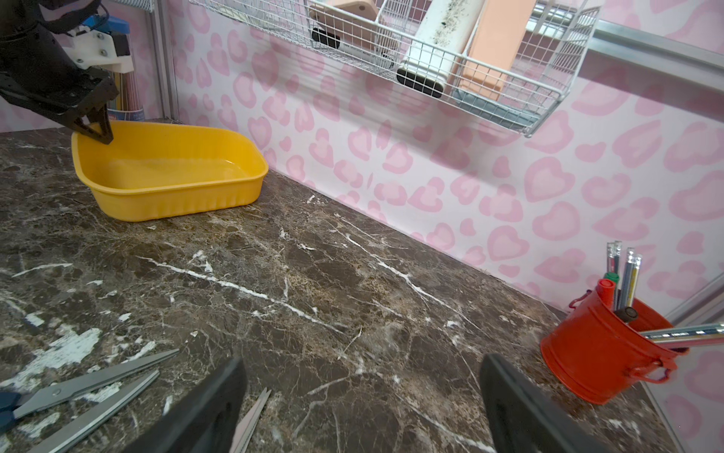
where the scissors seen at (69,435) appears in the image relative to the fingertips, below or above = below
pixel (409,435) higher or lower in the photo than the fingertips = lower
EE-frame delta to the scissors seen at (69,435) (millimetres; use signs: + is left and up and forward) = (216, -124, 39)
